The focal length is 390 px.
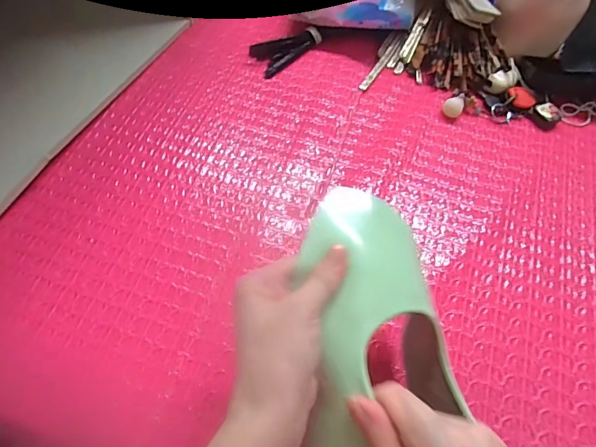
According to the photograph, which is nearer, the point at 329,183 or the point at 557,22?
the point at 329,183

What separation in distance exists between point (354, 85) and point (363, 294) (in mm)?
317

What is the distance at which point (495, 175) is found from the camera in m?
0.433

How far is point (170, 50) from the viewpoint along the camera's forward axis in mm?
489

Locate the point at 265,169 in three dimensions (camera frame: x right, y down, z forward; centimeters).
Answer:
(-3.5, -5.6, 40.8)

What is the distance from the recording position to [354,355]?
0.746 ft

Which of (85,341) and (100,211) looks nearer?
(85,341)

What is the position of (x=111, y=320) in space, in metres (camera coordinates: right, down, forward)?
(-0.154, 0.081, 0.315)

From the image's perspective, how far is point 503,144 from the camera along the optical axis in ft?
1.505

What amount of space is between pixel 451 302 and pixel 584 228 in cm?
16.9

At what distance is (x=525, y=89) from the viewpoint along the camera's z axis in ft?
1.594

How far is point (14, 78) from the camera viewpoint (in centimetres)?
52.1

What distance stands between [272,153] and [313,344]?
0.254 m

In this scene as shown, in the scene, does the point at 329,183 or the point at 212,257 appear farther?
the point at 329,183

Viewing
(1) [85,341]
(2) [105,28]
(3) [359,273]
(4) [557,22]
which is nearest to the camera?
(3) [359,273]

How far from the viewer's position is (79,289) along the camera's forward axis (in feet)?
1.069

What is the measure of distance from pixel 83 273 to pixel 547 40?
576 millimetres

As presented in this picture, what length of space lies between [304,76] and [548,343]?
0.371 m

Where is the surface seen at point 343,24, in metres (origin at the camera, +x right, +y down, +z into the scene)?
(0.055, -0.245, 0.490)

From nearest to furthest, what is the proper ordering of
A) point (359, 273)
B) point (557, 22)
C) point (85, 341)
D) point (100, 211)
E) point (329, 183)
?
point (359, 273) < point (85, 341) < point (100, 211) < point (329, 183) < point (557, 22)

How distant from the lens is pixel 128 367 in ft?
0.985

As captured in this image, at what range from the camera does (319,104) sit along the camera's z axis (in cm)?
45.6

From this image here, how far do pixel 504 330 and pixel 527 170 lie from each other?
0.622ft
